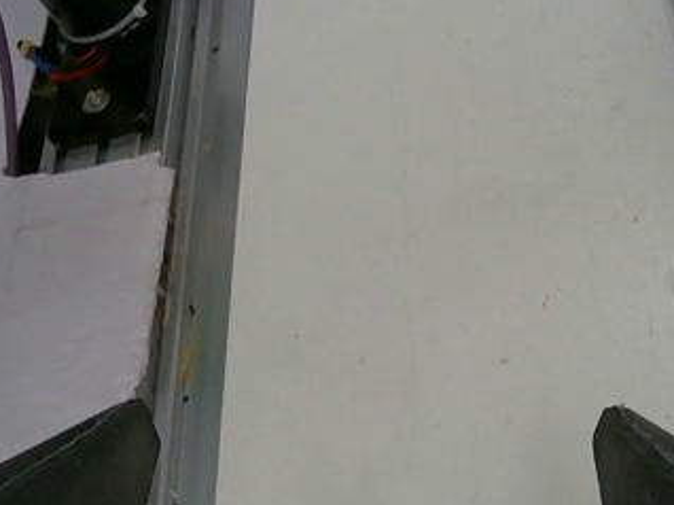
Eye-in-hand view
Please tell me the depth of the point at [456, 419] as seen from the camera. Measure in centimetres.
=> ~34.5 centimetres
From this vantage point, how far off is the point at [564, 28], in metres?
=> ~0.447 metres
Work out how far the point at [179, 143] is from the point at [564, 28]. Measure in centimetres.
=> ~23.1 centimetres
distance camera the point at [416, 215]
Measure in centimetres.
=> ~41.2 centimetres
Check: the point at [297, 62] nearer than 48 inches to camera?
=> yes
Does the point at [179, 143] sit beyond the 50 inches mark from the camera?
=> no
